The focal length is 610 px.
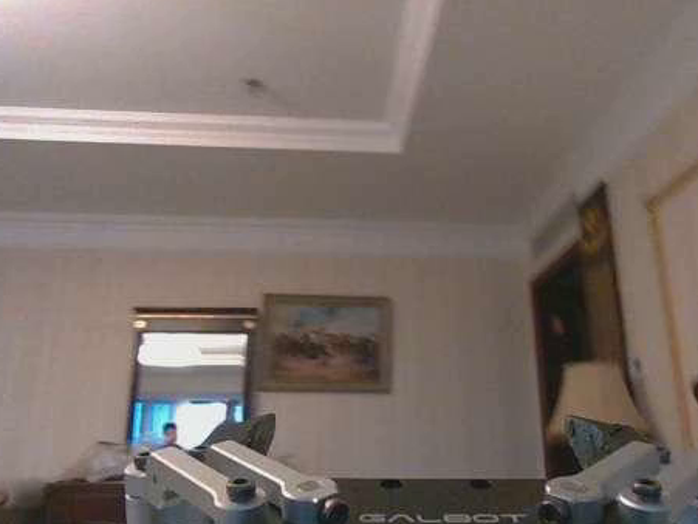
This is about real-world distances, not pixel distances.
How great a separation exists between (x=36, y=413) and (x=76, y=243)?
3.531 ft

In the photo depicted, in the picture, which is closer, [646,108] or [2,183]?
[646,108]

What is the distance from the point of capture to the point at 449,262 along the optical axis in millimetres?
4105

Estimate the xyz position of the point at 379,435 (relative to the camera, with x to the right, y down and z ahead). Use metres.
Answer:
(0.194, 1.074, 3.708)

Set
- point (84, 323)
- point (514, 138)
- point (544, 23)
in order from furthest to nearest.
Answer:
point (84, 323) > point (514, 138) > point (544, 23)

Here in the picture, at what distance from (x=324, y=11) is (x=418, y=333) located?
7.088 feet

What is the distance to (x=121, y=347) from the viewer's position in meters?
3.803

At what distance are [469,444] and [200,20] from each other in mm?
2785

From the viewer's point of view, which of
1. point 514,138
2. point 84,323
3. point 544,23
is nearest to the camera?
point 544,23

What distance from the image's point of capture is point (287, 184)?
358.6cm

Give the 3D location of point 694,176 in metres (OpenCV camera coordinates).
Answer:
(1.324, -0.328, 2.239)

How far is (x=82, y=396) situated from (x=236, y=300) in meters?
1.061

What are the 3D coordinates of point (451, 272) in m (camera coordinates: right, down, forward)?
(0.696, 0.074, 4.081)

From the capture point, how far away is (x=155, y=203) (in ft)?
12.655

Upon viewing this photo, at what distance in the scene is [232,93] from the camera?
9.735ft

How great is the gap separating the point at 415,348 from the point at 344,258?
0.761 m

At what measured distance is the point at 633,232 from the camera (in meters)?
2.687

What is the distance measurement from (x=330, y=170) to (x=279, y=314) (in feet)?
3.396

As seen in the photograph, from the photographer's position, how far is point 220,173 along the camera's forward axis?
3465mm

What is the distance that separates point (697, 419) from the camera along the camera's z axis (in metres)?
2.143

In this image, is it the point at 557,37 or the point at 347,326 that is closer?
the point at 557,37

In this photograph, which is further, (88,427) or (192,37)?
(88,427)

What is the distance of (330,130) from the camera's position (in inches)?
125.97
